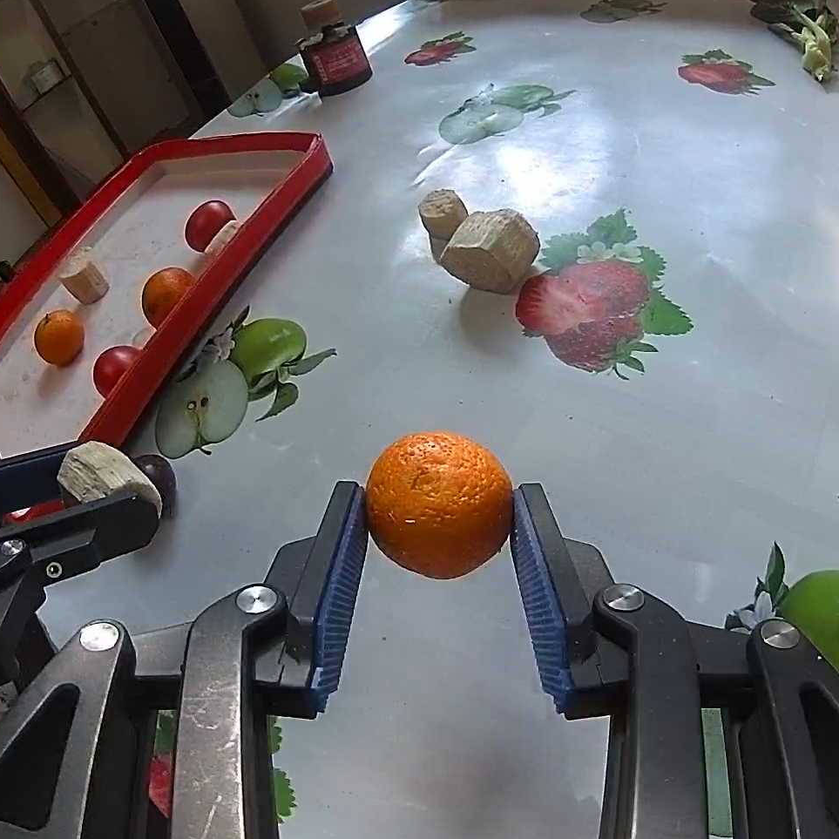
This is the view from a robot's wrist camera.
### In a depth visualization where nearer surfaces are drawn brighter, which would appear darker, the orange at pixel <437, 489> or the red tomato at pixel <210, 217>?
the red tomato

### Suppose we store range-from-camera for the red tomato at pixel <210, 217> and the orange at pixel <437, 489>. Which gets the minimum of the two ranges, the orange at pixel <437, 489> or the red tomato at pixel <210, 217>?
the orange

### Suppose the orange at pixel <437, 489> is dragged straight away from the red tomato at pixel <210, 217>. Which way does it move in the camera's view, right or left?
right

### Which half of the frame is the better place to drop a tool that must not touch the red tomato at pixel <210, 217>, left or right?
right

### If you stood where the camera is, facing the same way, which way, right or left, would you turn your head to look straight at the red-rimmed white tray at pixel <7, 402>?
left

